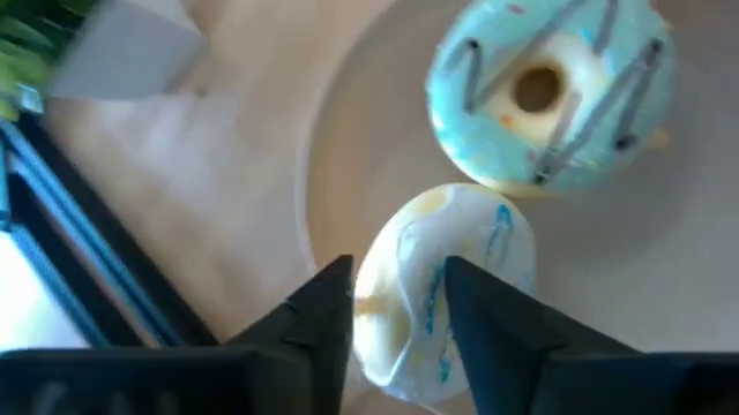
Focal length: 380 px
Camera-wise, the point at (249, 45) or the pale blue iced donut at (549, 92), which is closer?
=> It looks like the pale blue iced donut at (549, 92) is nearer.
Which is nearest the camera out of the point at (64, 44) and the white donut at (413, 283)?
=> The white donut at (413, 283) is closer to the camera.
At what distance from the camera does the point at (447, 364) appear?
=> Around 4.4 inches.
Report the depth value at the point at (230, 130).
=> That's 9.3 inches.
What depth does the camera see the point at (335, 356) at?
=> I'd estimate 3.1 inches.
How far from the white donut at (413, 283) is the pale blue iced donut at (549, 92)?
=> The distance is about 3.7 inches.
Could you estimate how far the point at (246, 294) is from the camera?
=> That's 9.6 inches.
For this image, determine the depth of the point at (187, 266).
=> It's roughly 10.2 inches from the lens.
